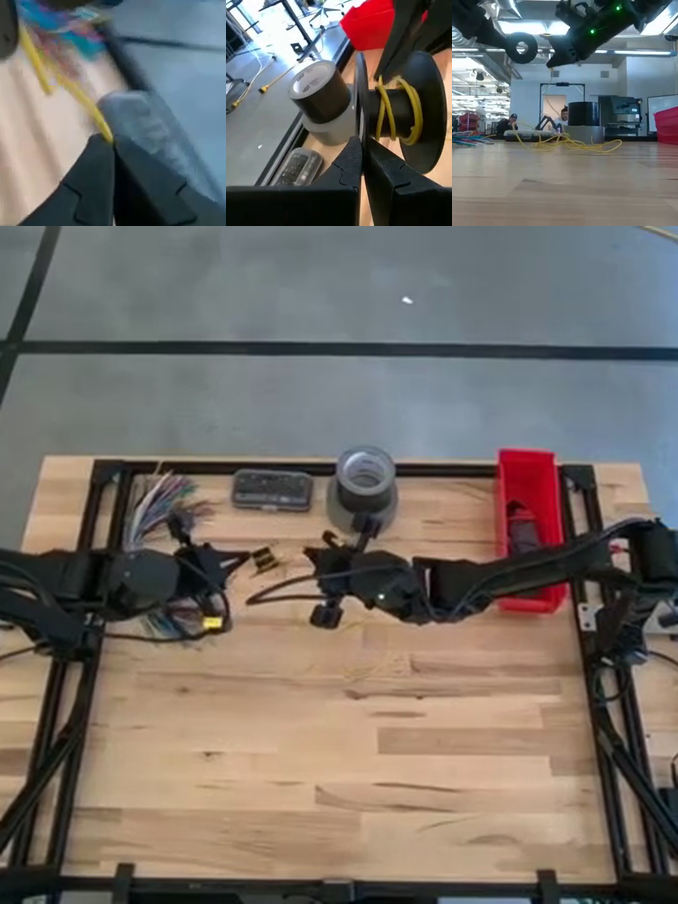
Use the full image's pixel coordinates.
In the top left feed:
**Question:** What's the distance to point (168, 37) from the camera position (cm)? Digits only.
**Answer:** 254.7

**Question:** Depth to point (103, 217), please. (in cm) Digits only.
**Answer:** 6.2

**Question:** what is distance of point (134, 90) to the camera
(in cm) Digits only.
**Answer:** 45.9

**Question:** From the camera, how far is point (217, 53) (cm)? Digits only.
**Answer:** 278.6

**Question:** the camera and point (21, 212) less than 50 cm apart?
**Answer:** Yep.

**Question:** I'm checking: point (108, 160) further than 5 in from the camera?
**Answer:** Nope.

